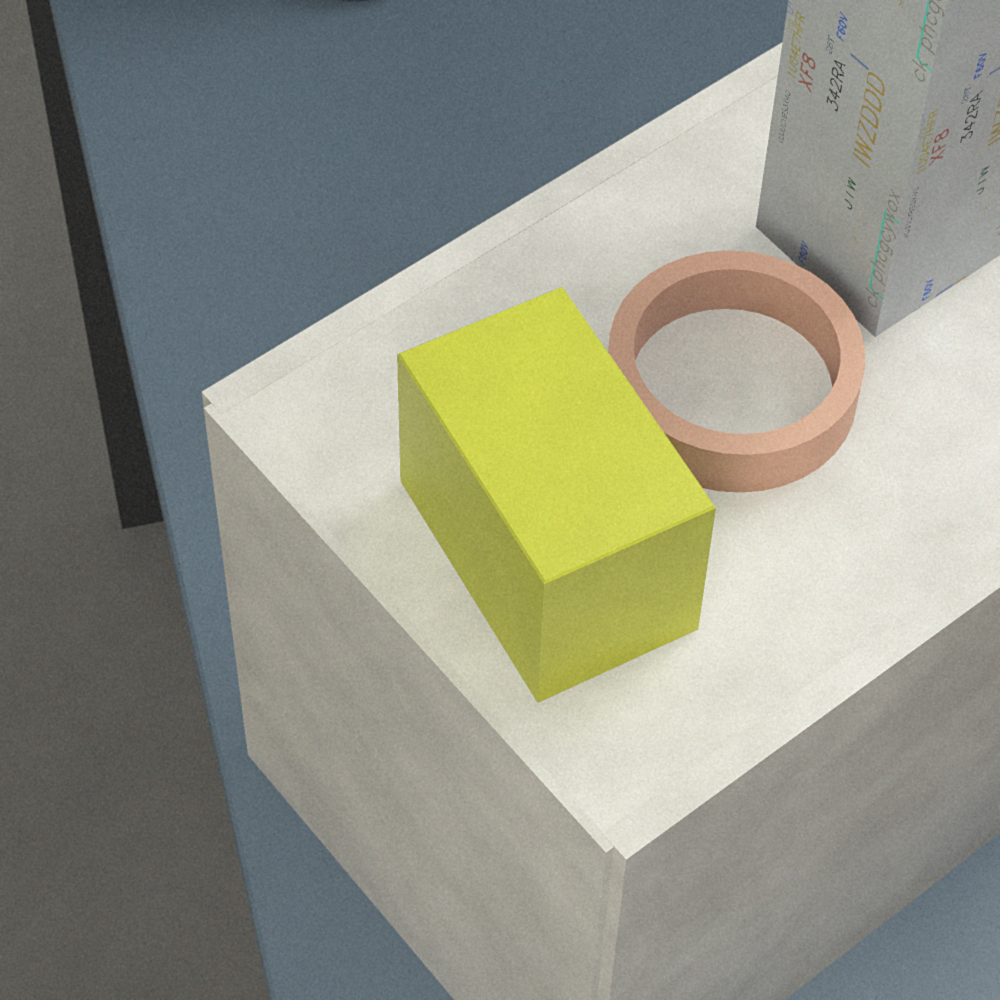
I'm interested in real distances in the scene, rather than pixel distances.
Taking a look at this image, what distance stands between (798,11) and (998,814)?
40.2 cm

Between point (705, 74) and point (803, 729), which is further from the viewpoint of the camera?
point (705, 74)

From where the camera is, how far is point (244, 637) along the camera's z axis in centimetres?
111.8

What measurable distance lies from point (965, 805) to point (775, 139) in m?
0.306

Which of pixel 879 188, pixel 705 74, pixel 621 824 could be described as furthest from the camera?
pixel 705 74

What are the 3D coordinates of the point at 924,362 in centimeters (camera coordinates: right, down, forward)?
(16.0, -5.2, 101.4)

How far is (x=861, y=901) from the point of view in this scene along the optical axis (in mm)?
1126

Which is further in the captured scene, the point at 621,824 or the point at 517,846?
the point at 517,846

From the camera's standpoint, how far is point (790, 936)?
1.091 meters

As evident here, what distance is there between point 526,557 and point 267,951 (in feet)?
1.176

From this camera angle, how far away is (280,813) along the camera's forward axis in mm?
1200

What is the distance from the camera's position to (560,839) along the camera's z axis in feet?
3.042

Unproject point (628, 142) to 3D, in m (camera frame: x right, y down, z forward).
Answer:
(0.051, -0.143, 1.073)

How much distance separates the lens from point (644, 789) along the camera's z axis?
91.0 centimetres

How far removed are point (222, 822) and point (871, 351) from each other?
43.34 inches

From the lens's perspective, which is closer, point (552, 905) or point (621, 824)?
point (621, 824)

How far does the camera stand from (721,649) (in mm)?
942

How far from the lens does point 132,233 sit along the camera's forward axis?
1387mm

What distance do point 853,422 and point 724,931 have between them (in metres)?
0.201

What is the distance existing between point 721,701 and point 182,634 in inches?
48.20

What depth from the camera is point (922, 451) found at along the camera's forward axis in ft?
3.251

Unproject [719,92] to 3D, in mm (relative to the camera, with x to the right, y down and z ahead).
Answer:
(89, -165, 1089)

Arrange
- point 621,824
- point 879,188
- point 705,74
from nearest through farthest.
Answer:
1. point 621,824
2. point 879,188
3. point 705,74
